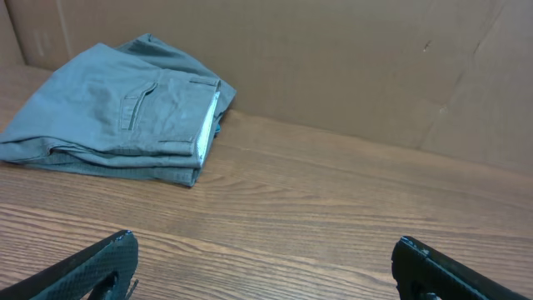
[request] How far must the fingertips go to be at the fabric located at (119,119) in m?
[reply] About 0.359 meters.
